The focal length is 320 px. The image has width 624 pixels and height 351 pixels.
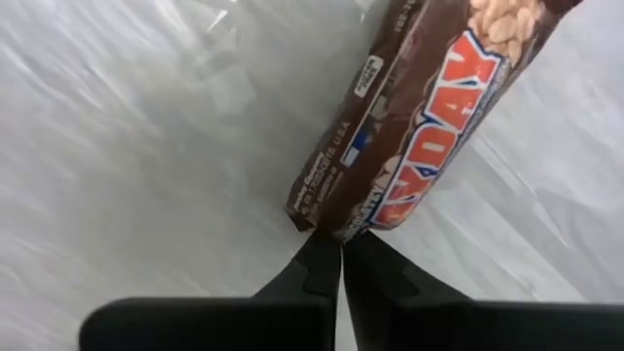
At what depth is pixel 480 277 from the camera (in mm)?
116

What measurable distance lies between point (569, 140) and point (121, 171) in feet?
0.443

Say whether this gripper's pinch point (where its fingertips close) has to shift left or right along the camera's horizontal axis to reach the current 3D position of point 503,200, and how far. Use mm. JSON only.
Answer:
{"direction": "right", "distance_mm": 52}

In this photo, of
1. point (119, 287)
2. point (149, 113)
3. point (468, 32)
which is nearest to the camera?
point (468, 32)

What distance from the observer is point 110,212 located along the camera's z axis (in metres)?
0.095

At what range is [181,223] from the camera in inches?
3.88

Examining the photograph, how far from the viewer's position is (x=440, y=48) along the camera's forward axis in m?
0.064

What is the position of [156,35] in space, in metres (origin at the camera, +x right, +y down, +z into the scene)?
(-0.039, -0.035, 0.078)

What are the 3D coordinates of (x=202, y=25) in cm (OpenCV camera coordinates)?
(-2.7, -3.7, 7.8)

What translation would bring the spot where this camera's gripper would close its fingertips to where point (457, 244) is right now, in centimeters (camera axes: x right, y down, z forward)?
(3.9, 0.5, 0.0)

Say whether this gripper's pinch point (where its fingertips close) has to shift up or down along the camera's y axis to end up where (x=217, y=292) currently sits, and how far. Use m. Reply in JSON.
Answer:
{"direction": "down", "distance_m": 0.022}

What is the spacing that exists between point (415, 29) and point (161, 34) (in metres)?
0.060

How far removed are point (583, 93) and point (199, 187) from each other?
0.116 m

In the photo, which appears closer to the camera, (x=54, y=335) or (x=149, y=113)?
(x=149, y=113)

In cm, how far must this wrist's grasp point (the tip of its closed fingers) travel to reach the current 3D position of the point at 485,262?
5.3

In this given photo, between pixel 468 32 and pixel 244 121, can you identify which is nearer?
pixel 468 32

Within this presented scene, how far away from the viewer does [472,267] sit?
114 millimetres

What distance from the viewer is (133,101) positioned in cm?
8.3

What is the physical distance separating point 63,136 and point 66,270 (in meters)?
0.046

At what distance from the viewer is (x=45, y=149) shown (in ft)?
0.284

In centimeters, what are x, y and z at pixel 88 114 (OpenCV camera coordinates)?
(-6.0, -1.7, 8.4)

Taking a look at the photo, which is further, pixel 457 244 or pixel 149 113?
pixel 457 244

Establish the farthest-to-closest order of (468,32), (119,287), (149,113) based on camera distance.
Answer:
(119,287)
(149,113)
(468,32)

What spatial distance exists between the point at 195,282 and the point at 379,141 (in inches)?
3.11

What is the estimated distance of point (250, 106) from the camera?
8.6 centimetres

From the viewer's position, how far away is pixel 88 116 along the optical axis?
0.276 ft

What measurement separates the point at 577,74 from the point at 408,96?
60 millimetres
